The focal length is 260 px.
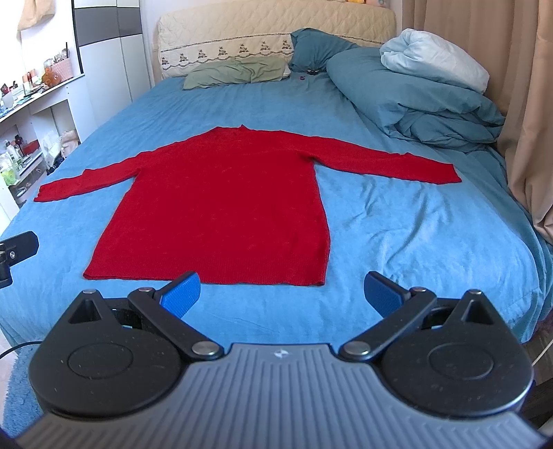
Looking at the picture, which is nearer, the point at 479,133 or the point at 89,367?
the point at 89,367

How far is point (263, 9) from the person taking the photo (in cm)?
136.4

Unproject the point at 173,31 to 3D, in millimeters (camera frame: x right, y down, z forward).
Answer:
(-790, -1402, 1401)

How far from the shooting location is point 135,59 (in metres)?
1.338

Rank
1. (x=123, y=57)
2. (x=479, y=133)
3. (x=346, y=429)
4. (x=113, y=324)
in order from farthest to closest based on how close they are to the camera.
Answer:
(x=123, y=57) → (x=479, y=133) → (x=113, y=324) → (x=346, y=429)

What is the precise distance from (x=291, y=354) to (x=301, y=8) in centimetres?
203.2

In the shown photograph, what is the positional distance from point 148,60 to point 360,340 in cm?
220.8

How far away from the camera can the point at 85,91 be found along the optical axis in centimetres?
89.8

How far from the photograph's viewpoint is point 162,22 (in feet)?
4.431

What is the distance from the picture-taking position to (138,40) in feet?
4.274

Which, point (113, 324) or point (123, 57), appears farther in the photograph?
point (123, 57)

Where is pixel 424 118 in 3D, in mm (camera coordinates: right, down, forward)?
(434, -309, 646)

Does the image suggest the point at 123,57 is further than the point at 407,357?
Yes

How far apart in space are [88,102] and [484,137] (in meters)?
1.713

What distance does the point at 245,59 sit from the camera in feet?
4.978

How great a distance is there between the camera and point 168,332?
65 mm

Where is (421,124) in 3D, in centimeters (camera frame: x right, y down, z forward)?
(42.7, -29.2, 65.5)

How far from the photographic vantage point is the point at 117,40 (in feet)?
3.461

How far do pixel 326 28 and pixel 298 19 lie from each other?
0.210 meters

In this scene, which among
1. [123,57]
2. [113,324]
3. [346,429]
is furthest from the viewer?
[123,57]

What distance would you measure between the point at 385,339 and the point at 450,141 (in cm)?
80.2

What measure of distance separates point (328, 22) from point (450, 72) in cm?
130.0

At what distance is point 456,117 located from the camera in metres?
0.623
